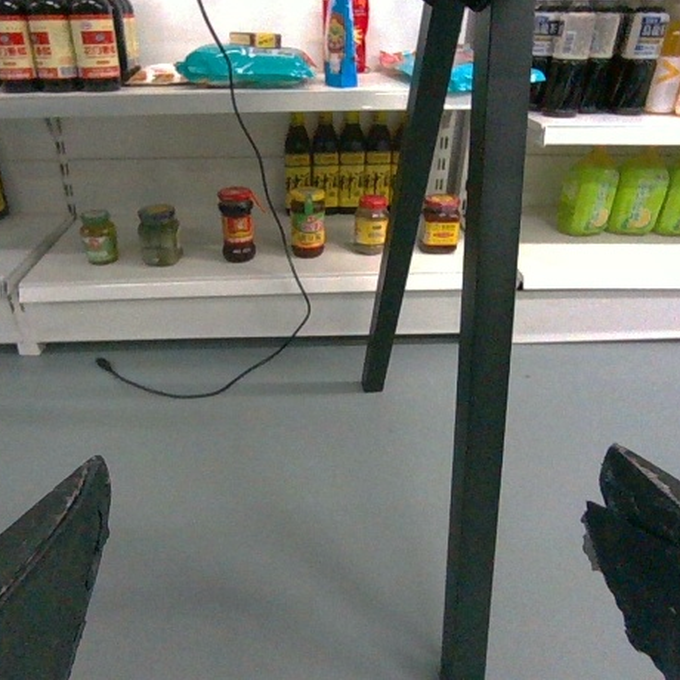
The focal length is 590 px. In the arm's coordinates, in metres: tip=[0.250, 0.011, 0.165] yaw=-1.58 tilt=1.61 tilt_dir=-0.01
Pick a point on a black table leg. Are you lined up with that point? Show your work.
Black table leg: at (485, 342)
Spot straight below the gripper: below the picture
Offset right in the picture ≈ 0.143 m
Offset up in the picture ≈ 0.371 m
Picture right, in the arm's axes = (cos(yaw), sin(yaw)) = (cos(-1.58), sin(-1.58)) = (-0.009, -1.000)
Picture up, in the arm's axes = (-sin(yaw), cos(yaw)) = (1.000, -0.009)
Move = offset right × picture right + offset up × picture up = 0.143 × (-0.009, -1.000) + 0.371 × (1.000, -0.009) = (0.370, -0.146) m
Target = tip + move = (0.250, 0.011) + (0.370, -0.146) = (0.620, -0.135) m
Length of the move = √(0.370² + (-0.146)²) = 0.398 m
Lined up (within 0.02 m)? 0.398 ≥ 0.02, so no
